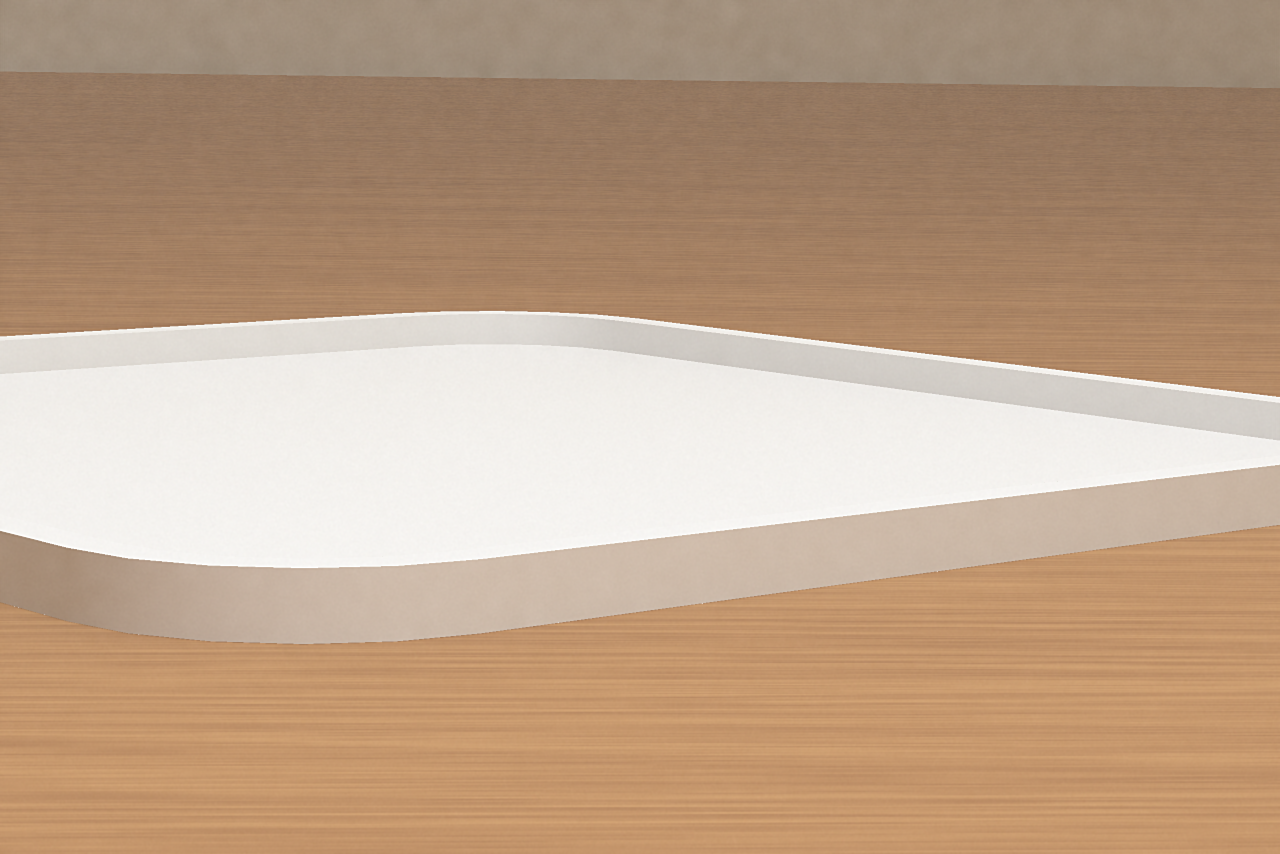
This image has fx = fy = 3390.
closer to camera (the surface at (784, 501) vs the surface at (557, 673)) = surface at (557, 673)
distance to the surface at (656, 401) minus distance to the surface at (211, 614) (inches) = 10.7
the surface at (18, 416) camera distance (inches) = 27.7
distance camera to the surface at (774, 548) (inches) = 20.5
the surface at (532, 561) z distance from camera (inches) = 19.3
